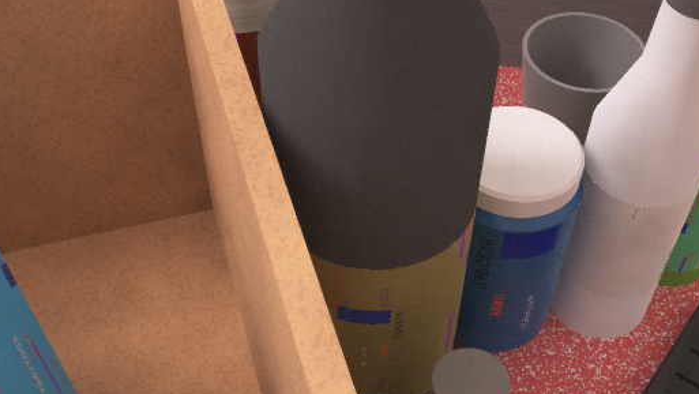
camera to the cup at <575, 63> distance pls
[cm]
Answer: 61.8 centimetres.
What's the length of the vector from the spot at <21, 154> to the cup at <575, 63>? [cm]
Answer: 35.8 centimetres.
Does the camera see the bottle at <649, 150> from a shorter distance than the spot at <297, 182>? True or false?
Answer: False.
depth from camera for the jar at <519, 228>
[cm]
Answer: 43.1 centimetres.
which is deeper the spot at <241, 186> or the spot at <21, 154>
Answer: The spot at <21, 154>.
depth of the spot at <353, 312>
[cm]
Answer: 38.4 centimetres.
